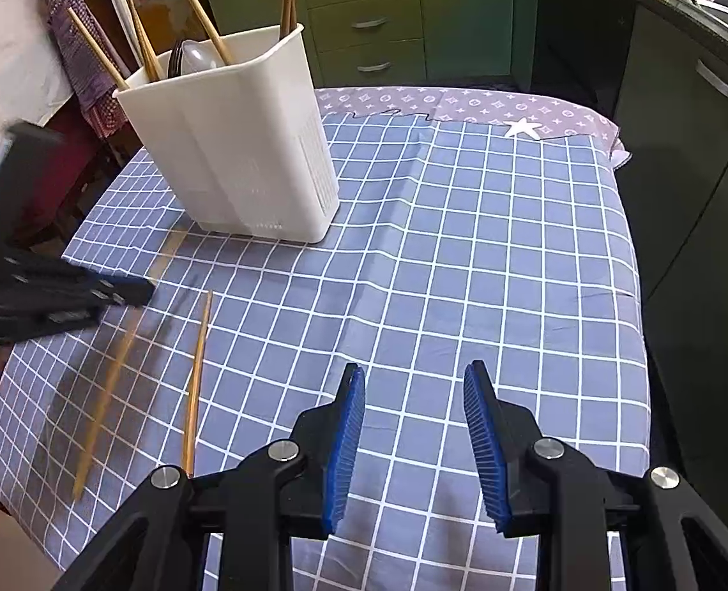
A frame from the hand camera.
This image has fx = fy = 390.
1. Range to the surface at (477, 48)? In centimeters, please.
Approx. 144.6 cm
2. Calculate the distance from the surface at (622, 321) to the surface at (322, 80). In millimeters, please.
Approx. 1756 mm
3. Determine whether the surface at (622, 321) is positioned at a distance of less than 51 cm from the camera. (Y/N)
Y
